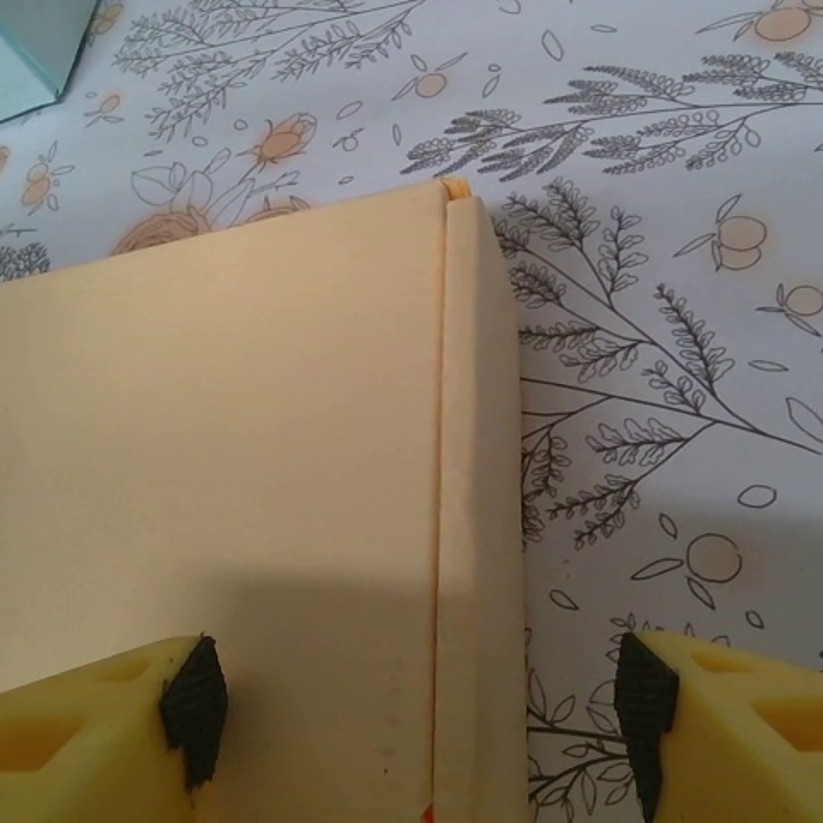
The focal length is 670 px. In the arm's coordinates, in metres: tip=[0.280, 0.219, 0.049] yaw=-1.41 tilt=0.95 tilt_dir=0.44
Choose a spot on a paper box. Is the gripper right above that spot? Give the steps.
Paper box: at (242, 436)
Going straight down, the gripper lands at: (421, 666)
Gap right in the image ≈ -0.028 m
Gap up in the image ≈ 0.036 m
Image right, in the arm's axes = (cos(yaw), sin(yaw)) = (cos(-1.41), sin(-1.41)) = (0.160, -0.987)
Image up, in the arm's axes = (-sin(yaw), cos(yaw)) = (0.987, 0.160)
Move = gap right * image right + gap up * image up = -0.028 * (0.160, -0.987) + 0.036 * (0.987, 0.160) = (0.031, 0.033) m
New position = tip + move = (0.280, 0.219) + (0.031, 0.033) = (0.311, 0.252) m
Length of the move = sqrt(0.031^2 + 0.033^2) = 0.045 m
Lined up (within 0.02 m)? 0.045 >= 0.02, so no
